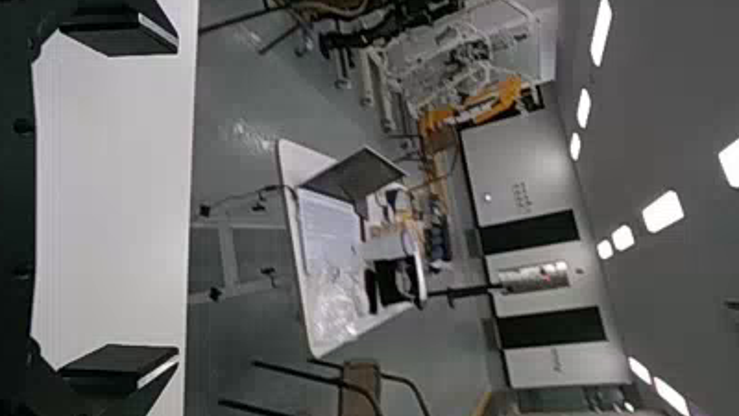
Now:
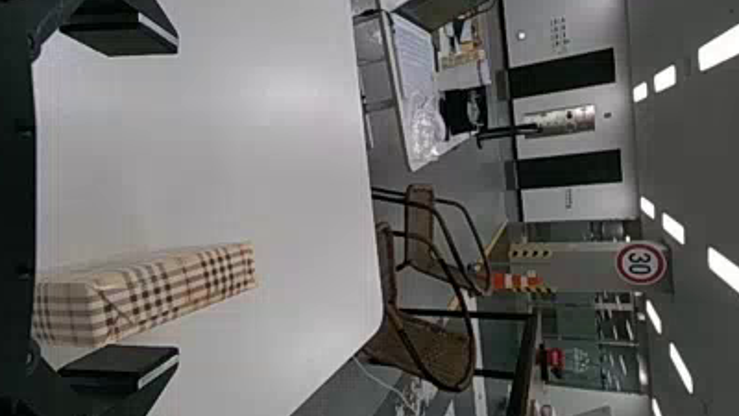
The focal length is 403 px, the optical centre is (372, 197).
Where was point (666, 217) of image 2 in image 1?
[659, 383]
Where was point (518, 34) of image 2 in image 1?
[484, 196]
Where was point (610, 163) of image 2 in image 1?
[591, 321]
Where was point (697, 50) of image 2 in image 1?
[641, 214]
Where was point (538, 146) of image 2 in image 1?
[516, 303]
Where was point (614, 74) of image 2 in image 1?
[578, 233]
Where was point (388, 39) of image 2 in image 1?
[291, 213]
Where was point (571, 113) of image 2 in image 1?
[544, 269]
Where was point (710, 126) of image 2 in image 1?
[674, 285]
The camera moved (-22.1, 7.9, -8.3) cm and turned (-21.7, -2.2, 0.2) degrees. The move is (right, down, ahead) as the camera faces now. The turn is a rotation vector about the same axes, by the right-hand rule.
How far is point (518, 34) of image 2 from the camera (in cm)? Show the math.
Match in image 1: (484, 196)
Lens distortion: small
Corrected for the turn = (484, 196) rotated by (21.7, 2.2, -0.2) degrees = (510, 34)
Shift in x = 510 - 518 = -8 px, too small to triangulate
Depth by eye: about 930.3 cm
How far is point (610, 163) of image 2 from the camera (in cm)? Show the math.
Match in image 1: (591, 321)
Lens distortion: small
Corrected for the turn = (591, 321) rotated by (21.7, 2.2, -0.2) degrees = (602, 165)
Shift in x = 602 - 610 = -8 px, too small to triangulate
Depth by eye: about 890.9 cm
